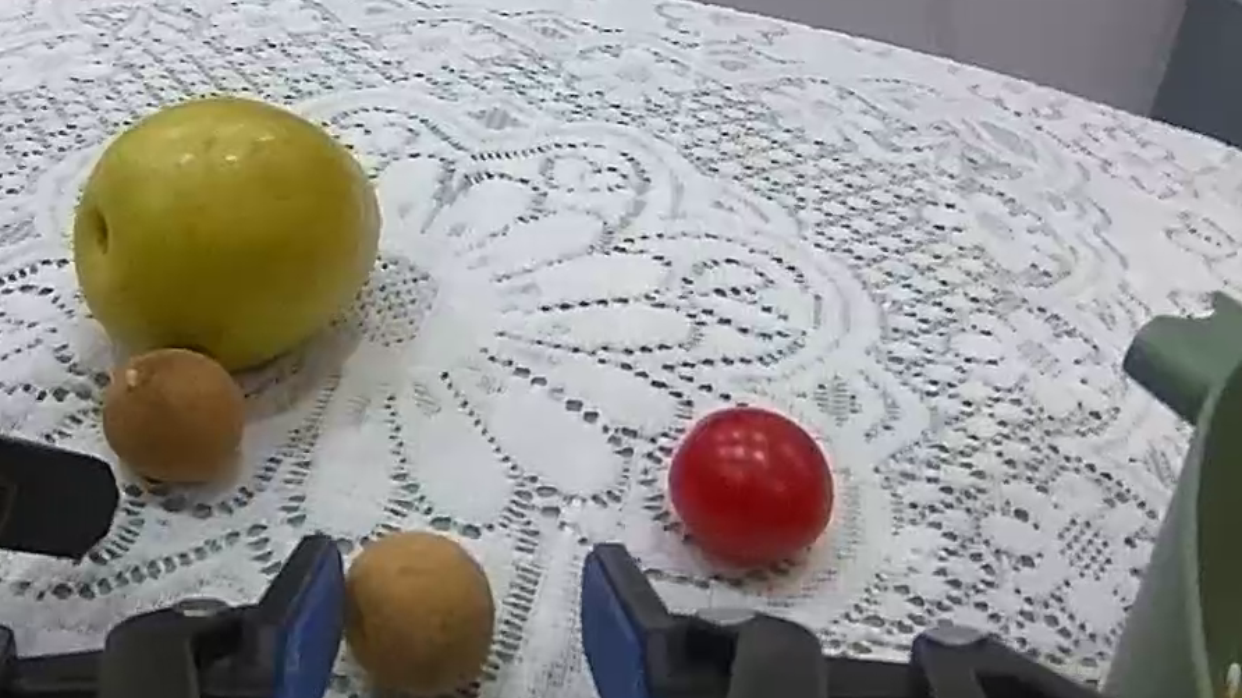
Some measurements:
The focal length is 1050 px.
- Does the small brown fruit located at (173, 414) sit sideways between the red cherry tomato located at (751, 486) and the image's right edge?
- No.
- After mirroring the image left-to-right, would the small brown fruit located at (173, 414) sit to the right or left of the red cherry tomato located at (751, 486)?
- Right.
